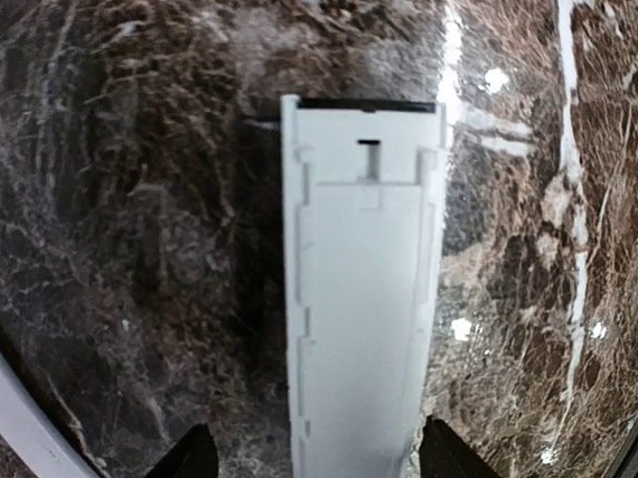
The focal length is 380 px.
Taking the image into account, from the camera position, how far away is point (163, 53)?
7.6cm

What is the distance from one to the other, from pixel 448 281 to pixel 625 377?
0.107 m

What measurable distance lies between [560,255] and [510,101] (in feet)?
0.156

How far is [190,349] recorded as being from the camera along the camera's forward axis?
0.094 m

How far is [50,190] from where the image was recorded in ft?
0.264

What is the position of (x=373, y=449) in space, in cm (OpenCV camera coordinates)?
(1.3, 4.9, 8.1)

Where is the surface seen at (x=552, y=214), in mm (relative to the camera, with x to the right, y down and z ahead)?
(66, -7, 95)

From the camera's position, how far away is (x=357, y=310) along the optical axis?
0.070m

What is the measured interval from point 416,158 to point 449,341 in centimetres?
6.0

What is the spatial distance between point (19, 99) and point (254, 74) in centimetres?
6.3

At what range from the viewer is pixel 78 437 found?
0.098 m

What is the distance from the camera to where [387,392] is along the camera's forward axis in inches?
2.99

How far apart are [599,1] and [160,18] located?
0.126m

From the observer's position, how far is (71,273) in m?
0.086

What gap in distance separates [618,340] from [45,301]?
192 mm

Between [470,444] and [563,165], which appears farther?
[470,444]

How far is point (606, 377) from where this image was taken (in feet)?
0.378

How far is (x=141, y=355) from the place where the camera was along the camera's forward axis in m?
0.093

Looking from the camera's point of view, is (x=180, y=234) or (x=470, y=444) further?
(x=470, y=444)

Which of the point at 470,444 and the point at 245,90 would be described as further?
the point at 470,444

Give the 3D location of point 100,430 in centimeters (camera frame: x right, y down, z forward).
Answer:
(-7.0, 6.1, 9.8)
